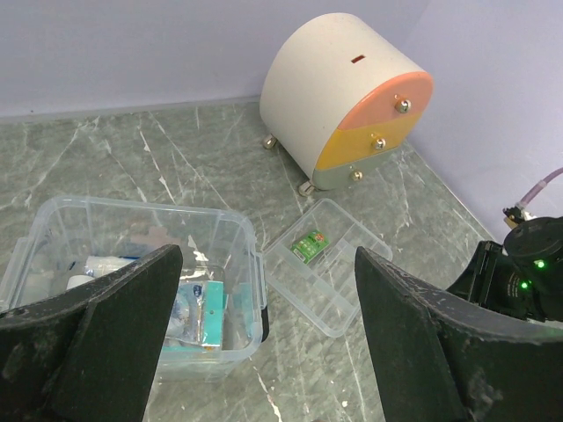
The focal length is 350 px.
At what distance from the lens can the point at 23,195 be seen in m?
0.457

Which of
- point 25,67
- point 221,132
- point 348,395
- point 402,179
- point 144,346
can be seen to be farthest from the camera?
point 402,179

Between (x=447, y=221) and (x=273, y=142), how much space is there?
39.9 cm

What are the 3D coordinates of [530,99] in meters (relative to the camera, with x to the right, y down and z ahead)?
(0.491, -0.223, 0.668)

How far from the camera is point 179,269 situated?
0.494 ft

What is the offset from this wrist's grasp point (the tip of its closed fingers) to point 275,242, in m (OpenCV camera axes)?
(-0.009, 0.027, 0.392)

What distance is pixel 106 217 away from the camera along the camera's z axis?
1.229ft

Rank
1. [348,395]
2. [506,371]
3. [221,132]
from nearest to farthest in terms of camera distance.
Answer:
[506,371], [348,395], [221,132]

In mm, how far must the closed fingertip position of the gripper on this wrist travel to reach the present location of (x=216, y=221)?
267

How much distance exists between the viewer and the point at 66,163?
508 millimetres

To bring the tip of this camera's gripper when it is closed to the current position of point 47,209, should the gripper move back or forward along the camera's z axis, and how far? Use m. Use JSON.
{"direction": "forward", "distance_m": 0.182}

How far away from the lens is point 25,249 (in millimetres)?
309

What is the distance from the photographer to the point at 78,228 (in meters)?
0.378

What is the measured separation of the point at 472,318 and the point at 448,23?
2.902 ft

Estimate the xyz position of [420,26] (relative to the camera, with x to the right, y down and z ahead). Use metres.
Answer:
(0.335, -0.445, 0.814)

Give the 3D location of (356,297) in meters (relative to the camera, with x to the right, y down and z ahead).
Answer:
(0.118, 0.131, 0.532)

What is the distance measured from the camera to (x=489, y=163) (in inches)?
29.93

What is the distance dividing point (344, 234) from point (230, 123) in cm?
31.0

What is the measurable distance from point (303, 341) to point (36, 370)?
43.4 centimetres

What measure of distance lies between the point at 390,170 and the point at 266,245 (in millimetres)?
373

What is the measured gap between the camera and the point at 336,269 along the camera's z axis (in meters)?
0.552

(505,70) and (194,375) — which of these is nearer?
(194,375)

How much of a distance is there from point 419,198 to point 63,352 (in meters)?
0.751

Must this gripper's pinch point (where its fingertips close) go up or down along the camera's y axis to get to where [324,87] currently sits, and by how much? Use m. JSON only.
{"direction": "up", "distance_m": 0.195}

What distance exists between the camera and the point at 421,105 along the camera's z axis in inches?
21.92

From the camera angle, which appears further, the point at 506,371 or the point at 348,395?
the point at 348,395
